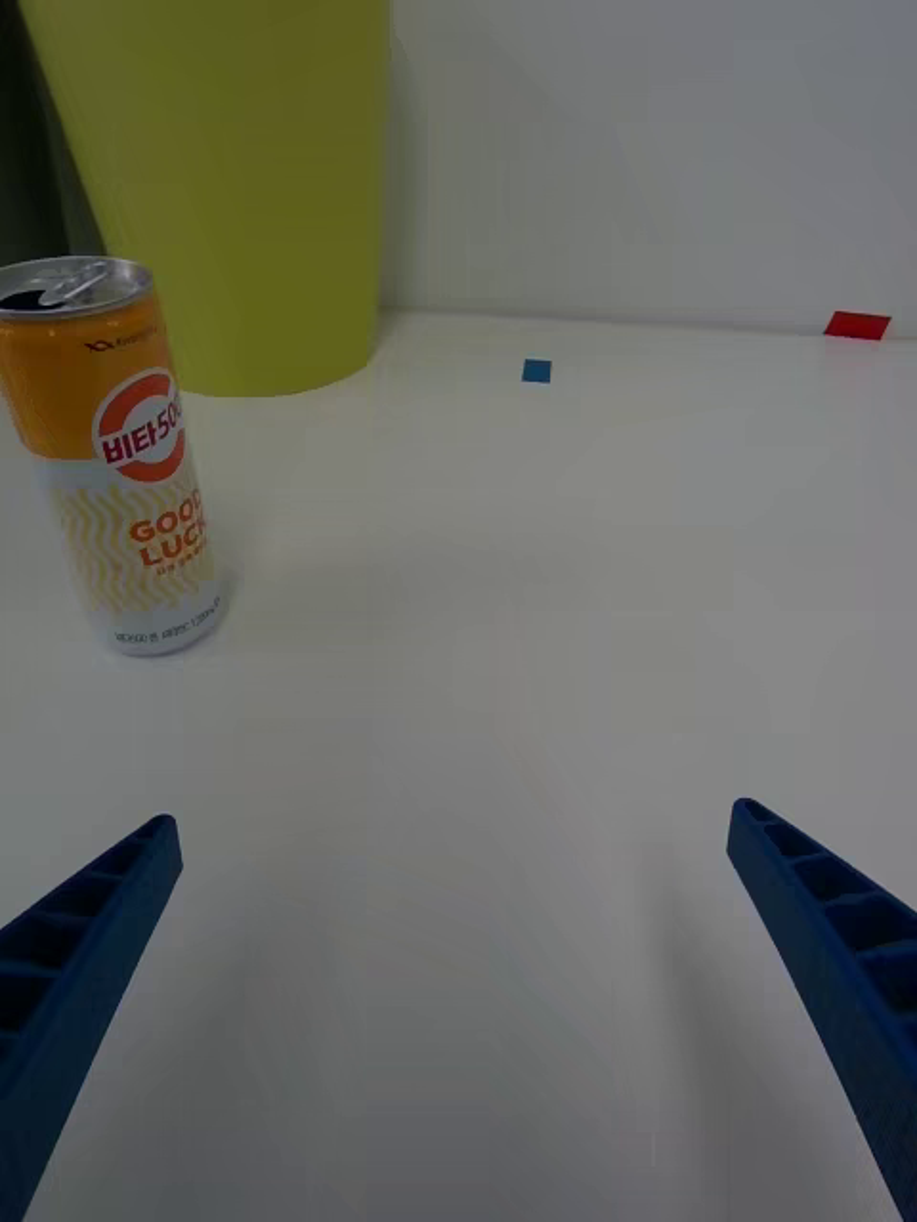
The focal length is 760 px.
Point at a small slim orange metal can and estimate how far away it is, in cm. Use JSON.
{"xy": [132, 457], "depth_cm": 23.4}
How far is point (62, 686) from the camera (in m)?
0.274
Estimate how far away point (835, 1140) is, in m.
0.171
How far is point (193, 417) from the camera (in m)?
0.443
